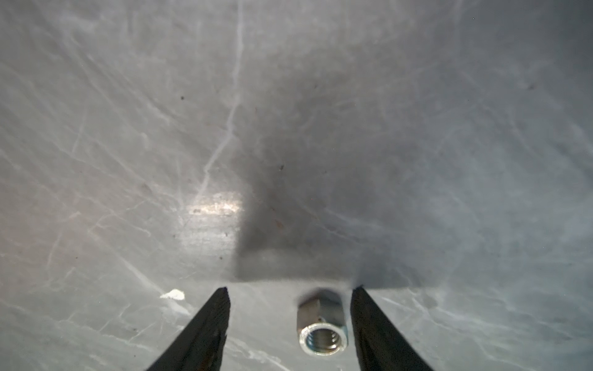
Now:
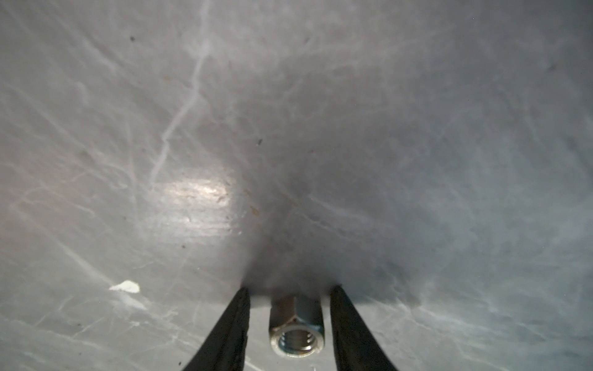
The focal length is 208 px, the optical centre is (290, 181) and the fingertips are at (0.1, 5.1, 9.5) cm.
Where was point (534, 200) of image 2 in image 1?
[535, 202]
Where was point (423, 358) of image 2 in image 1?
[447, 359]
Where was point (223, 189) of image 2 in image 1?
[253, 207]
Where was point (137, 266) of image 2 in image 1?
[183, 277]
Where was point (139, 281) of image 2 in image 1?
[184, 290]
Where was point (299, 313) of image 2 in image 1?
[323, 314]
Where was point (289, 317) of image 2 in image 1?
[315, 318]
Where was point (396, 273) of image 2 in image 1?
[410, 275]
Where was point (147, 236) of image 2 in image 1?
[191, 250]
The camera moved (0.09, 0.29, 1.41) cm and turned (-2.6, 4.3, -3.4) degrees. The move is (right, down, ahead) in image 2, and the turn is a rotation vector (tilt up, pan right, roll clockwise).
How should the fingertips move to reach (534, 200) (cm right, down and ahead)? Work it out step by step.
Same point in image 1: (535, 202)
Lens distortion: small
With the camera's turn undone = (535, 202) rotated by (2.6, -4.3, 3.4) degrees = (498, 204)
Parallax in x = 498 - 534 = -36 px
Pixels from centre = 498 - 290 = 208 px
Depth = (focal length * move right - pixels from centre * move ahead) / parallax = (208 * 0.09 - 208 * 1.41) / (-36) = (18.72 - 293.28) / (-36) = -274.56 / (-36) = 7.6 cm
Right of the camera = (x - centre x) * depth / focal length = (534 - 290) * 7.6 / 208 = 8.9 cm
Down from the camera = (y - centre y) * depth / focal length = (200 - 181) * 7.6 / 208 = 0.7 cm
From the fingertips = (right, down, depth) - fingertips = (8.9, 0.7, 7.6) - (0.1, 5.1, 9.5) = (8.8, -4.4, -1.9) cm
Between the fingers? no
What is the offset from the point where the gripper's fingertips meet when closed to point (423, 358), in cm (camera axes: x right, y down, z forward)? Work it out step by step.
Same point in image 1: (447, 359)
Lens distortion: small
With the camera's turn undone = (447, 359) rotated by (2.6, -4.3, 3.4) degrees = (409, 343)
Parallax in y = 343 - 358 = -15 px
Pixels from centre = 343 - 181 = 162 px
Depth = (focal length * move down - pixels from centre * move ahead) / parallax = (208 * 0.29 - 162 * 1.41) / (-15) = (60.32 - 228.42) / (-15) = -168.1 / (-15) = 11.2 cm
Right of the camera: about 7.2 cm
Down from the camera: about 8.9 cm
From the fingertips = (right, down, depth) - fingertips = (7.2, 8.9, 11.2) - (0.1, 5.1, 9.5) = (7.1, 3.8, 1.7) cm
Between the fingers? no
